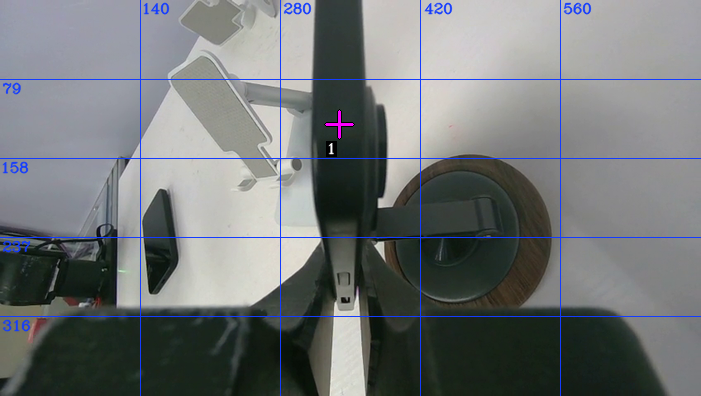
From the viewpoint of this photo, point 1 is 5.5 cm away.
